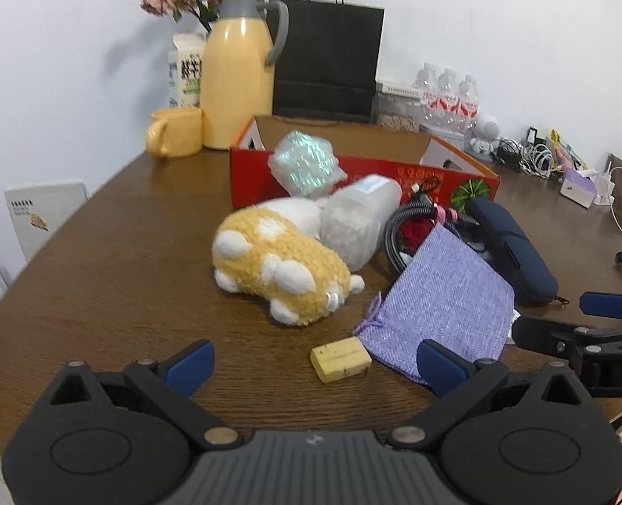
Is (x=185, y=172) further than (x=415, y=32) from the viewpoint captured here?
No

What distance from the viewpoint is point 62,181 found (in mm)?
784

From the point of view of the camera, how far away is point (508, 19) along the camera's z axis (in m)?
0.60

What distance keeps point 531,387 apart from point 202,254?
0.861 ft

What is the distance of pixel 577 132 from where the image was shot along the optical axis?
78.3 centimetres

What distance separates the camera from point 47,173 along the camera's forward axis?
757mm

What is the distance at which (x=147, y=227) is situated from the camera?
1.003 feet

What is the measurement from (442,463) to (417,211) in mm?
256

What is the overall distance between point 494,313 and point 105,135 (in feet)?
3.18

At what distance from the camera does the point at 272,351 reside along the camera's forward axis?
0.20 meters

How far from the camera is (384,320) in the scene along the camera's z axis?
20.8 cm

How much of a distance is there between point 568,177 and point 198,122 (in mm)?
872

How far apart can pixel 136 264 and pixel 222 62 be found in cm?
39.8

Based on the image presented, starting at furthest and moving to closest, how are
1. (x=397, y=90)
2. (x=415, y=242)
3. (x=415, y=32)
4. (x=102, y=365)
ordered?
(x=415, y=32), (x=397, y=90), (x=415, y=242), (x=102, y=365)

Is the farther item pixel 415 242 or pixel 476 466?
pixel 415 242

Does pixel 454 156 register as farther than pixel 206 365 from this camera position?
Yes

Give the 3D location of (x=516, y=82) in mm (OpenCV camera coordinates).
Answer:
(610, -515, 714)

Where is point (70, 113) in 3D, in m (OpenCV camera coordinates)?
(-0.703, -0.415, 0.677)

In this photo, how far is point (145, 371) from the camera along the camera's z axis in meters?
0.08

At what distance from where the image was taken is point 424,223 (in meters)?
0.29

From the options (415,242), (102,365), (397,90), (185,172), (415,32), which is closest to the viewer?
(102,365)

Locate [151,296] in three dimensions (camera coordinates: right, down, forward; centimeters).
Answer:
(-12.2, 3.3, 22.2)

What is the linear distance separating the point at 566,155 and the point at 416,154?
679mm
